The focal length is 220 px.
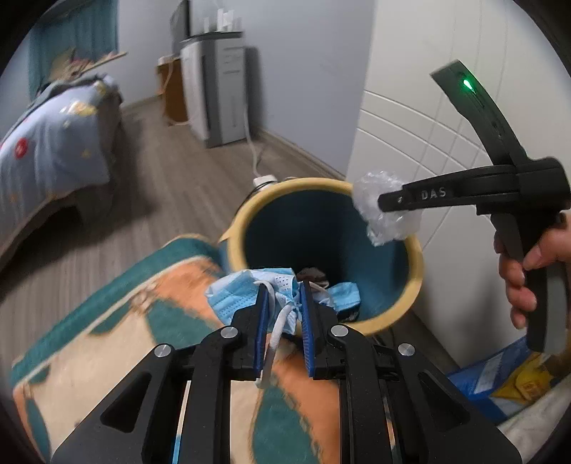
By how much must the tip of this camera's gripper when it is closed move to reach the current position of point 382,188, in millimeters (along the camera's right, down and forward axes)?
(95, -81, 67)

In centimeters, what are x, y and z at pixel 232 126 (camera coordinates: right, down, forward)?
(-27.3, -55.9, 100.8)

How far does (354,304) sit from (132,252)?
2.083 feet

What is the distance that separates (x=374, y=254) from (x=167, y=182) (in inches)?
32.47

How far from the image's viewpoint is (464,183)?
0.294 ft

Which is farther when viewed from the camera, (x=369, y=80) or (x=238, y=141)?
(x=238, y=141)

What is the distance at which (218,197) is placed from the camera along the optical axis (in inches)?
29.30

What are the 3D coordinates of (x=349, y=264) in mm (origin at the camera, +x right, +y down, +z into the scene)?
(133, 60, 442)

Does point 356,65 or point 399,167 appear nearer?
point 399,167

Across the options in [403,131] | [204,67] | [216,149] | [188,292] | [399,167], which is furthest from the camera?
[216,149]

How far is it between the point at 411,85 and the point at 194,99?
1.03 metres

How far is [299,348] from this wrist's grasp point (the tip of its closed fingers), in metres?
0.12

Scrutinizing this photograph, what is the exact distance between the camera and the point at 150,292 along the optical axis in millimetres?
223

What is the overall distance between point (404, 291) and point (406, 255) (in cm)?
6.9

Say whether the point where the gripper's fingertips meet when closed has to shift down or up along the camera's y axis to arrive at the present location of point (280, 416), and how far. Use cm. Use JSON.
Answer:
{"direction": "down", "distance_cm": 13.1}

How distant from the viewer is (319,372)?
0.198 ft

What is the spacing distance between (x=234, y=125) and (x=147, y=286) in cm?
100.6

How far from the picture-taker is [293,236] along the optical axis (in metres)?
0.41

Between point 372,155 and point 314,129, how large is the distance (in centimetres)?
40.0

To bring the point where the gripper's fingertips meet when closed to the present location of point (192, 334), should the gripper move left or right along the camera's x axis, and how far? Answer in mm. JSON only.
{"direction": "left", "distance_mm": 99}

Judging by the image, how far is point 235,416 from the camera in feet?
0.49

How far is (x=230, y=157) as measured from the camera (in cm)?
95.0

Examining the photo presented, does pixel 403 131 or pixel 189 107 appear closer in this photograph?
pixel 403 131

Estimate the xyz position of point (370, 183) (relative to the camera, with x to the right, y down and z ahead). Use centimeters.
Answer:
(8.4, -5.2, 20.4)

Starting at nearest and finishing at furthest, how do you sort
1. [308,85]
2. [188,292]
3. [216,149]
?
[188,292], [308,85], [216,149]

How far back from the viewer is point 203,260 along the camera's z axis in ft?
0.91

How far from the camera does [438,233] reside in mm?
351
